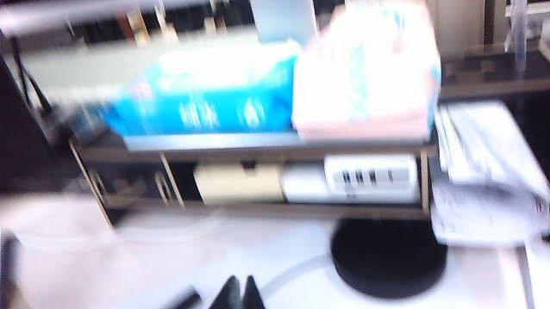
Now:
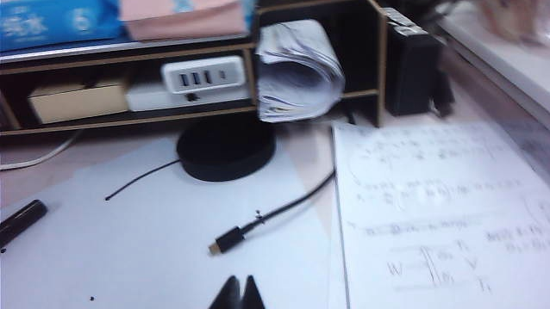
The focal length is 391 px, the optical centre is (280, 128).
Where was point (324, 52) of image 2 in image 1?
[532, 175]
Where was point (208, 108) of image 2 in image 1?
[370, 208]
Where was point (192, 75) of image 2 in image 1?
[356, 174]
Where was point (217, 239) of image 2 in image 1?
out of view
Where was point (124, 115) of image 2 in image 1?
[279, 203]
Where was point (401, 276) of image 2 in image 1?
out of view
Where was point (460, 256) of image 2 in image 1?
out of view
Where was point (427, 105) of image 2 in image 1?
out of view
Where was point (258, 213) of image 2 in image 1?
out of view
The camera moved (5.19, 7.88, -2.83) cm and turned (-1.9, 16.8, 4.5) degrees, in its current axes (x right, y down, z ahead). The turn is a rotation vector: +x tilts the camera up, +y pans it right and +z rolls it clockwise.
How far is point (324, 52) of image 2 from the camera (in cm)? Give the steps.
Match in image 1: (532, 175)
Lens distortion: small
Without the rotation = (532, 175) rotated by (1.9, -16.8, -4.5) degrees = (394, 144)
Shift in y = 144 - 52 = 92 px
Pixels from centre = 144 - 128 = 16 px
Depth = (focal length * move down - pixels from centre * move ahead) / shift = (391 * 7.88 - 16 * (-2.83)) / 92 = (3081.08 - (-45.28)) / 92 = 3126.36 / 92 = 34.0 cm
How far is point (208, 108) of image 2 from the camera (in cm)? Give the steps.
Match in image 1: (370, 208)
Lens distortion: small
Without the rotation = (370, 208) rotated by (1.9, -16.8, -4.5) degrees = (259, 190)
Shift in y = 190 - 108 = 82 px
Pixels from centre = 190 - 128 = 62 px
Depth = (focal length * move down - pixels from centre * move ahead) / shift = (391 * 7.88 - 62 * (-2.83)) / 82 = (3081.08 - (-175.46)) / 82 = 3256.54 / 82 = 39.7 cm
